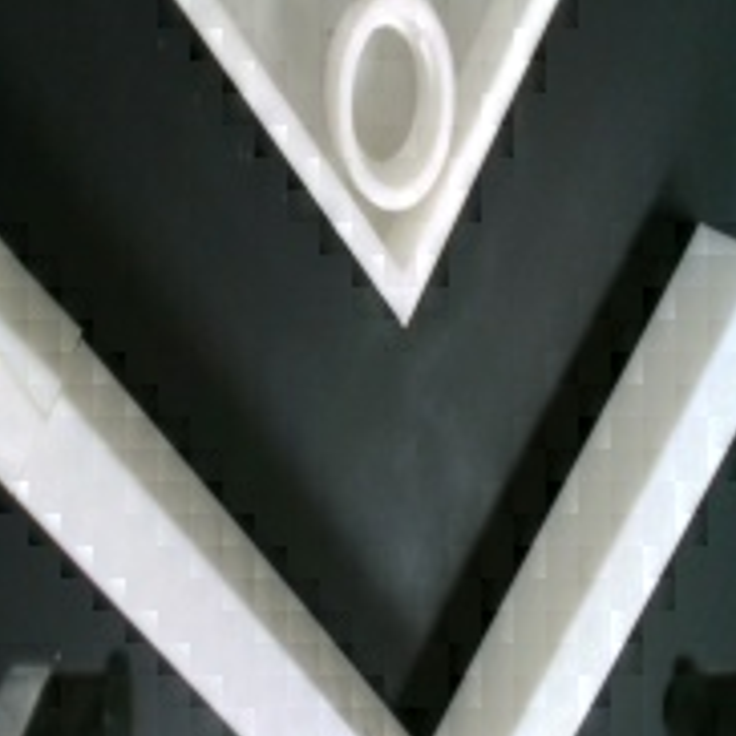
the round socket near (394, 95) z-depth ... 19 cm.
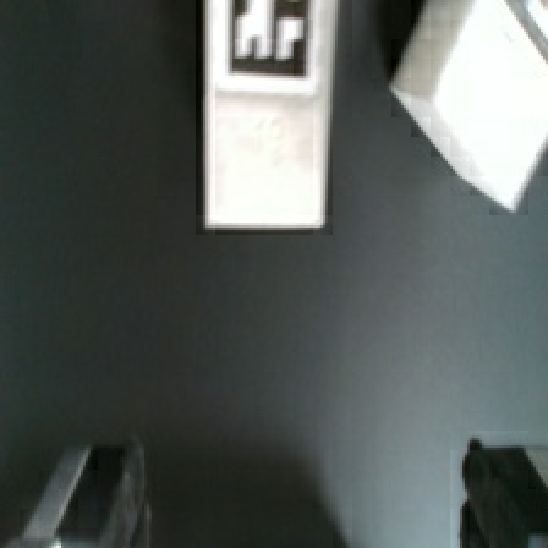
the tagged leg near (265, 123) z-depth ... 10 cm.
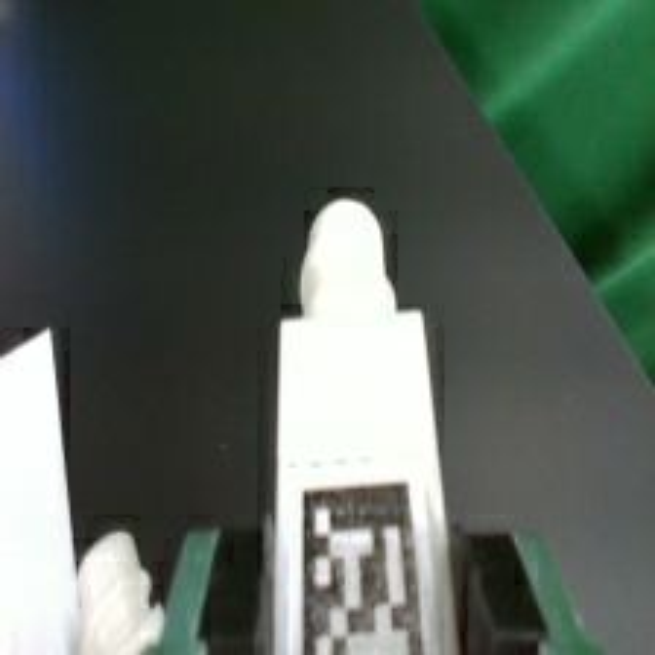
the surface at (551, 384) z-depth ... 21 cm.
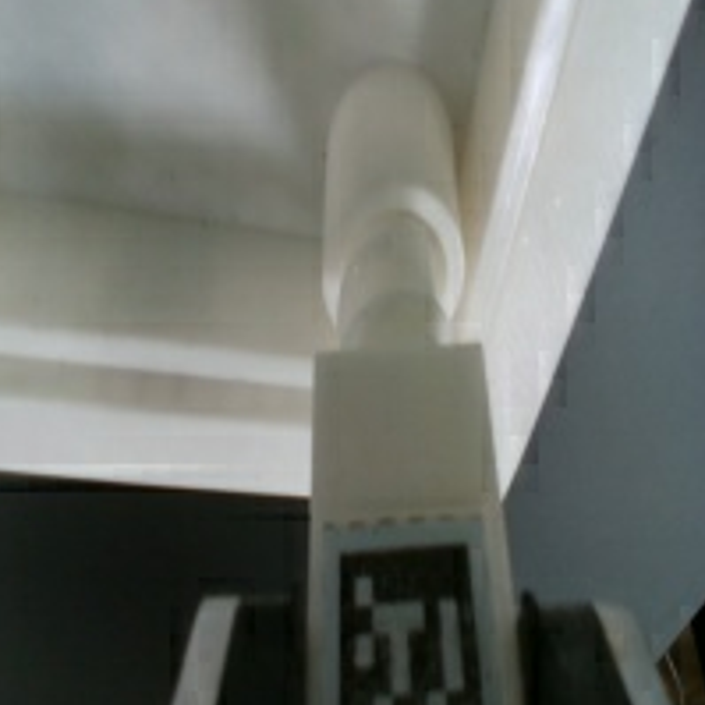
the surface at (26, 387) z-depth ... 14 cm.
